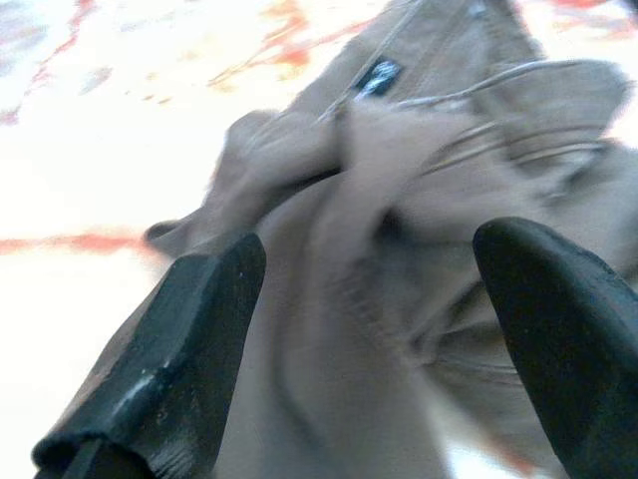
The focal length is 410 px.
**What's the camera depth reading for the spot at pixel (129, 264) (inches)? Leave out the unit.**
7.9

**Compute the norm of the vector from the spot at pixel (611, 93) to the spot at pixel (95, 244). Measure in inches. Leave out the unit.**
9.8

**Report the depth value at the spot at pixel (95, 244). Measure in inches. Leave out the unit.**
8.3

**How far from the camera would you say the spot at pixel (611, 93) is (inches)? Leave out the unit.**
6.0

